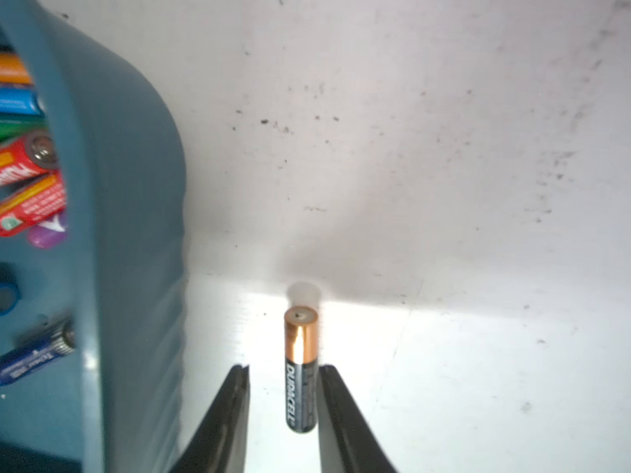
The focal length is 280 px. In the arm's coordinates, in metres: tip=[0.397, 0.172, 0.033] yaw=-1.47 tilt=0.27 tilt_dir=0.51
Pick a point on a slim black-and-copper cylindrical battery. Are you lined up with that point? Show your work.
Slim black-and-copper cylindrical battery: pixel (302, 371)
Where the gripper would land: (281, 351)
Gap right in the picture ≈ 0.007 m
Gap up in the picture ≈ -0.006 m
Picture right, in the arm's axes = (cos(yaw), sin(yaw)) = (cos(-1.47), sin(-1.47)) = (0.101, -0.995)
Picture up, in the arm's axes = (-sin(yaw), cos(yaw)) = (0.995, 0.101)
Move = gap right × picture right + gap up × picture up = 0.007 × (0.101, -0.995) + (-0.006) × (0.995, 0.101) = (-0.005, -0.008) m
Target = tip + move = (0.397, 0.172) + (-0.005, -0.008) = (0.392, 0.164) m
Distance to move = √((-0.005)² + (-0.008)²) = 0.009 m
Lined up (within 0.02 m)? 0.009 < 0.02, so yes
